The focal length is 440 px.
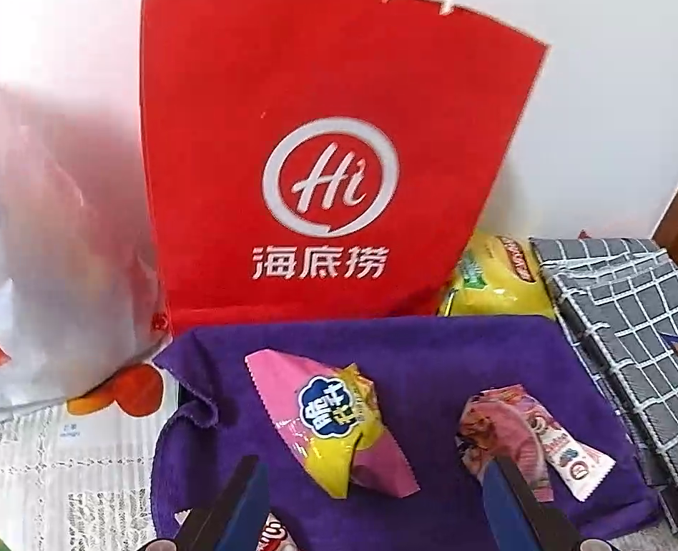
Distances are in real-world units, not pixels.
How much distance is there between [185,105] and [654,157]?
1.889 feet

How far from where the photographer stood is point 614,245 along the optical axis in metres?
0.466

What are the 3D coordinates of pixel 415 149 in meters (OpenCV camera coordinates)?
(0.046, -0.080, 0.265)

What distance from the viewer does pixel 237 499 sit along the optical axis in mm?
87

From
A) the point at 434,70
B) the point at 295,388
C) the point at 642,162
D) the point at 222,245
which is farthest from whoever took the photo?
the point at 642,162

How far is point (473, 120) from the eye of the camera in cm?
25.5

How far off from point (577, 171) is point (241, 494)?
521 mm

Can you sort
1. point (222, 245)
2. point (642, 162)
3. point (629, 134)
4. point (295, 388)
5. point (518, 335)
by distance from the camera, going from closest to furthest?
point (295, 388) → point (222, 245) → point (518, 335) → point (629, 134) → point (642, 162)

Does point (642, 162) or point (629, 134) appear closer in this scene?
point (629, 134)

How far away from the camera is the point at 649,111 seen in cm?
42.8

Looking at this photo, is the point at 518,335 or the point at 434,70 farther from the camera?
the point at 518,335

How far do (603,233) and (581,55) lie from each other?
28.3 centimetres

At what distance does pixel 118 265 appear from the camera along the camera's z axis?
29.7cm

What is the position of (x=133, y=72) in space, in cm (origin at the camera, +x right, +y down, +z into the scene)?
(-15.9, -16.2, 28.9)

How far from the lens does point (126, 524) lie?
0.226 meters

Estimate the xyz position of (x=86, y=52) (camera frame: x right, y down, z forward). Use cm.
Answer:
(-19.3, -17.9, 26.6)

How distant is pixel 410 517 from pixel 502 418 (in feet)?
0.300

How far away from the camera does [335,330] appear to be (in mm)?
339

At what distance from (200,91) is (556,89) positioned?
358mm

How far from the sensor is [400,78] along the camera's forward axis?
0.759ft

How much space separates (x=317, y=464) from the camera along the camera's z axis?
240 mm

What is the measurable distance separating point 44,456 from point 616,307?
56.4 cm

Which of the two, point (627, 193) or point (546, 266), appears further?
point (627, 193)
